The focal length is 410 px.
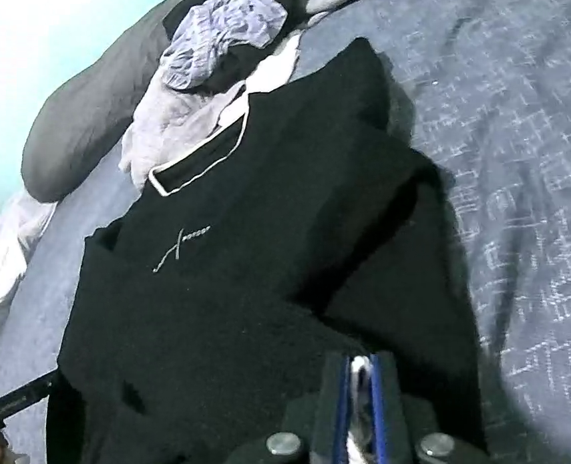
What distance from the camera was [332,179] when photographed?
8.56 inches

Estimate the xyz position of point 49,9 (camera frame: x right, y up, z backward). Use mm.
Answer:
(-807, 727, -1043)

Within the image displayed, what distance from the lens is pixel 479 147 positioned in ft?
0.67

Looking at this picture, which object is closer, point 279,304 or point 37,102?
point 279,304

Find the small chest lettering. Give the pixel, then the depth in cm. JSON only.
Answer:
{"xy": [198, 233], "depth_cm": 33.1}

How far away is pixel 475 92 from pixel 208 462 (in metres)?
0.26

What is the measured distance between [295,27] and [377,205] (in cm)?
46.4

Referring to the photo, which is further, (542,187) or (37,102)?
(37,102)

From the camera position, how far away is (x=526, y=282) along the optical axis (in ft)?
0.48

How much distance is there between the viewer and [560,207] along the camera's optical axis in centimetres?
15.0

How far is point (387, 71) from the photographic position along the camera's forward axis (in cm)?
30.9

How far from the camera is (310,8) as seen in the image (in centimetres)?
54.6

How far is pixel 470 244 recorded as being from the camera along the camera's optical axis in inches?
6.87

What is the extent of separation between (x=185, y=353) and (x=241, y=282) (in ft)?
0.18

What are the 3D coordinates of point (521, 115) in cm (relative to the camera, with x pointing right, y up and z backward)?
(12.6, 6.7, -19.1)

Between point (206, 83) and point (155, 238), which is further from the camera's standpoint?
point (206, 83)

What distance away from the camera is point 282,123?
0.34 metres

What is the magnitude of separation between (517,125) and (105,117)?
3.336 feet
